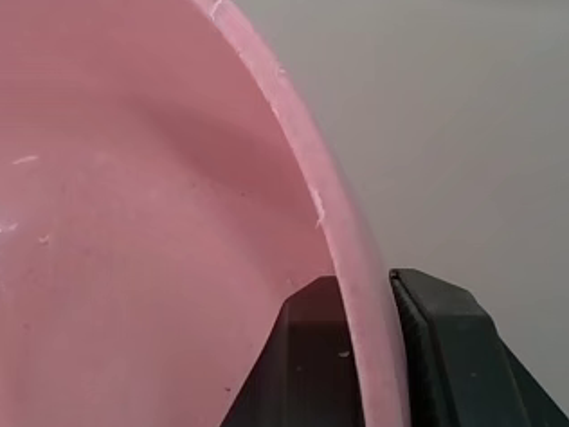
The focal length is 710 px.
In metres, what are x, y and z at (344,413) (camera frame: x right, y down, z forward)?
(0.005, 0.018, 0.063)

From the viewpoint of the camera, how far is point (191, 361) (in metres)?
0.12

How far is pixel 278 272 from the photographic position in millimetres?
117

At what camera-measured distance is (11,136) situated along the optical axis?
136 millimetres

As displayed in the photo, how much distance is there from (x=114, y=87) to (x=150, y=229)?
28 mm

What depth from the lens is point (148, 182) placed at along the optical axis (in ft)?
0.43

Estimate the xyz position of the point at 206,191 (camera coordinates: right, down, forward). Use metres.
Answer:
(-0.013, -0.004, 0.124)

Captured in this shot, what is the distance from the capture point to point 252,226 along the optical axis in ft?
0.39

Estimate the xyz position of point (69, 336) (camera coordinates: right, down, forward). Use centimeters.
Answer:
(-4.1, 2.3, 13.6)

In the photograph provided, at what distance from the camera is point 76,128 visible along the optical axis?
0.427ft

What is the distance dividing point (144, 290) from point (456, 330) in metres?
0.07

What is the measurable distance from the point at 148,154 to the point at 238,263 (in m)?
0.03

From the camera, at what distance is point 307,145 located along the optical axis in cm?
7.1

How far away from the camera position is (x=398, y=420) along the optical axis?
0.213ft

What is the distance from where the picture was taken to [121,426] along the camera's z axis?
0.427 ft
